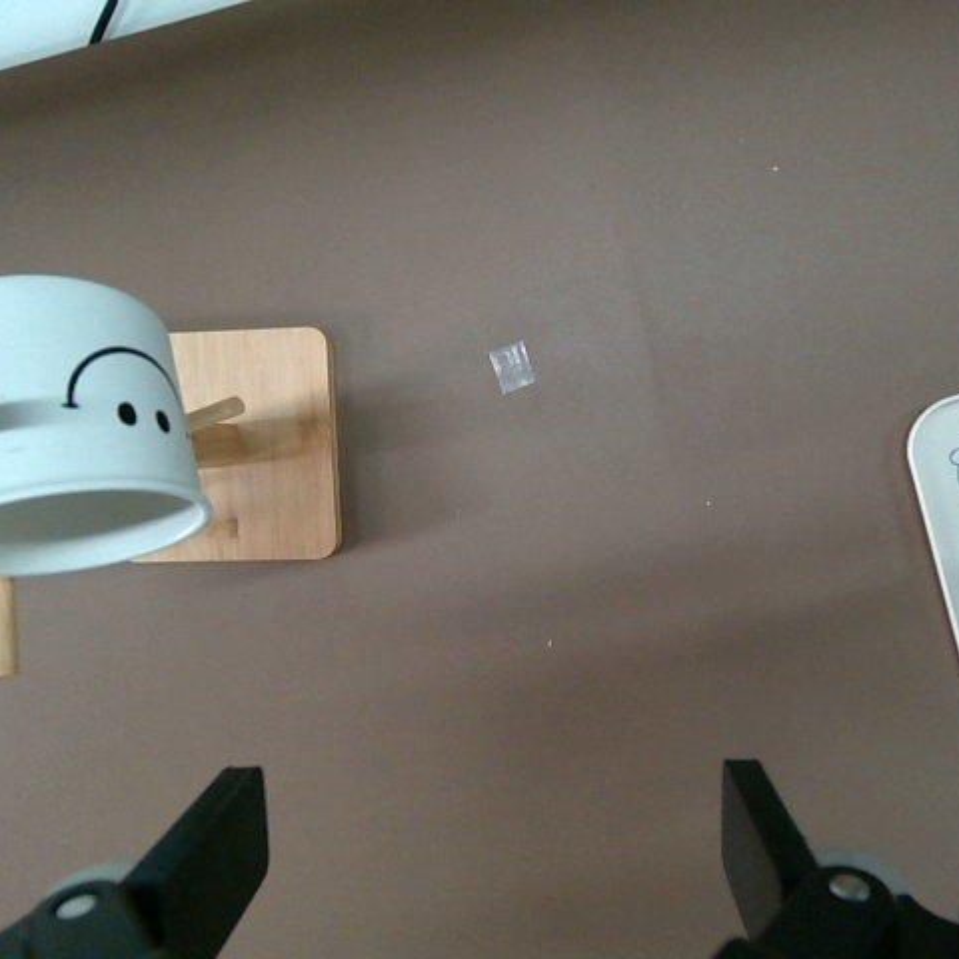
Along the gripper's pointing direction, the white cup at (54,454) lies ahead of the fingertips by 9 centimeters.
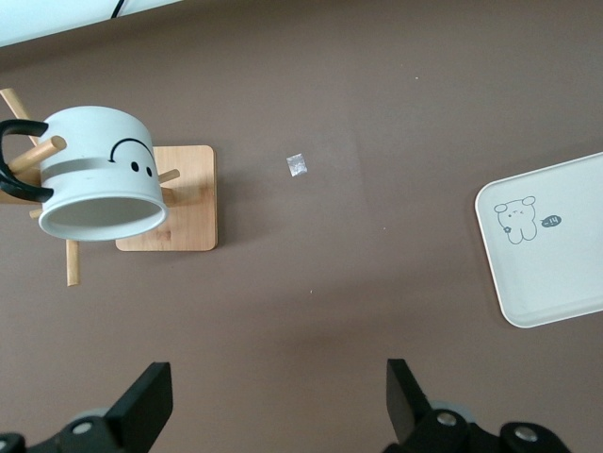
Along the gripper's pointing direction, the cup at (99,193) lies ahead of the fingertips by 11 centimeters.
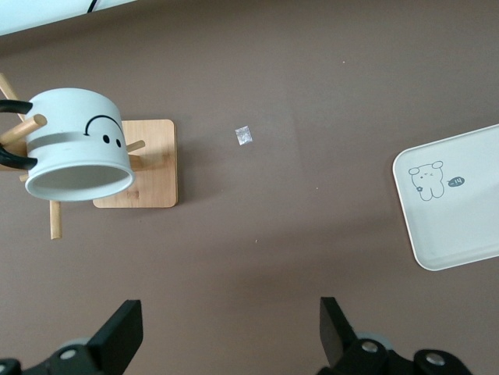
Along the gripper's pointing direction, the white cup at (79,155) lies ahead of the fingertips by 11 centimeters.
